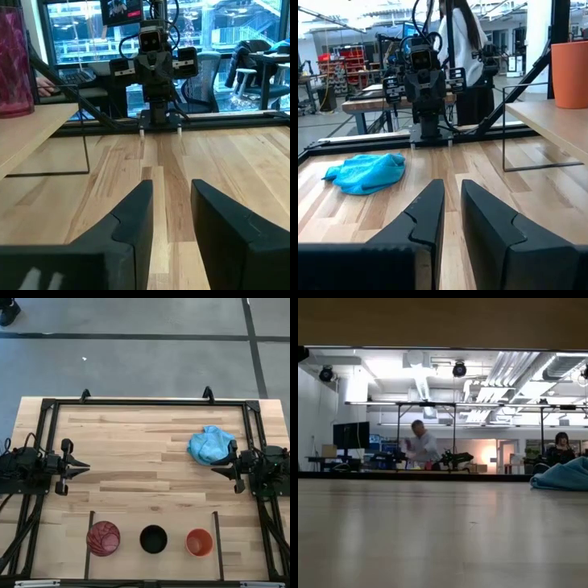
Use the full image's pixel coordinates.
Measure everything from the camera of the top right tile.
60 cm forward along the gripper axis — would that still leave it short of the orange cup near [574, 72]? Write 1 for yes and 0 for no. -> 0
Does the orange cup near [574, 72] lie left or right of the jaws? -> Right
